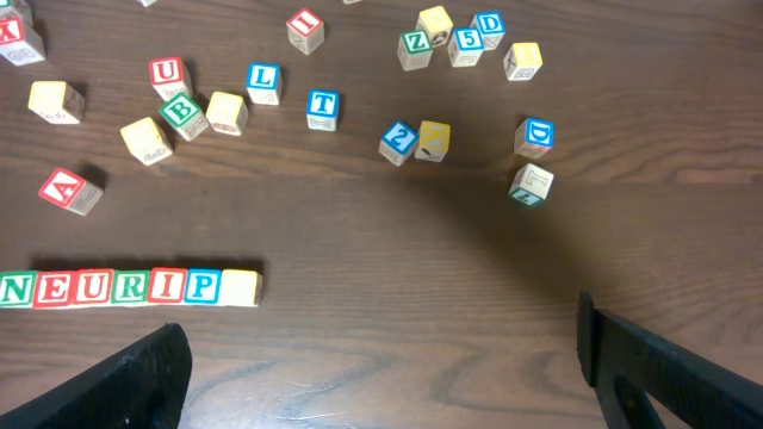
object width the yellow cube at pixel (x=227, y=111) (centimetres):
3.7
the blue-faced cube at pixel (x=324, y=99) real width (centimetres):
3.3
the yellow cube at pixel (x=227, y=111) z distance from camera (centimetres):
38.4
